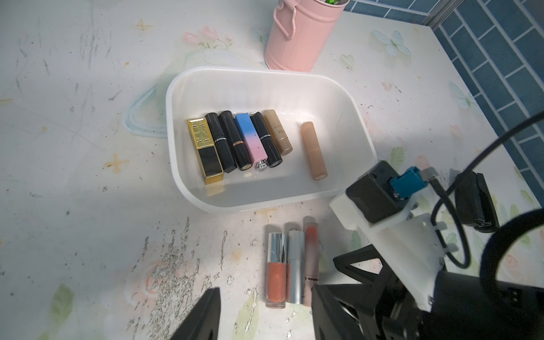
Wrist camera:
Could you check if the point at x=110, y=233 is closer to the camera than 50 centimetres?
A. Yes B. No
A.

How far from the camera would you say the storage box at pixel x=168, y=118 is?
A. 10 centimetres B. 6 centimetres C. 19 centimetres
C.

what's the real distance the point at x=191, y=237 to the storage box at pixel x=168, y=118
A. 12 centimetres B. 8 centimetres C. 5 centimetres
A.

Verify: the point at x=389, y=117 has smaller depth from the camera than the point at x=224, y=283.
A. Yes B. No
B.

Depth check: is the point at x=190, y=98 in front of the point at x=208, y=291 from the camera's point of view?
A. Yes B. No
B.

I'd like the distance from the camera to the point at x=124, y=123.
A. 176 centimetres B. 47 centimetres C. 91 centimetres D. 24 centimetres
D.

